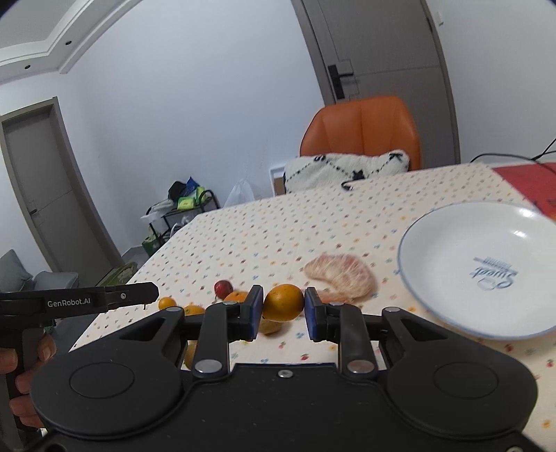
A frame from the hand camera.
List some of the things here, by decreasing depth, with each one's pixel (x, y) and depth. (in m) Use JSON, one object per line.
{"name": "black metal rack", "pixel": [207, 196], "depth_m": 1.976}
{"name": "white plastic bag", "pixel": [242, 192], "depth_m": 1.712}
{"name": "gray door", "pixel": [367, 48], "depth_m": 1.309}
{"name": "black and white blanket", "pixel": [301, 173], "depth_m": 0.938}
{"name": "orange leather chair", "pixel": [376, 126], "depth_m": 0.866}
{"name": "peeled pomelo segment", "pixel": [349, 275], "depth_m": 0.264}

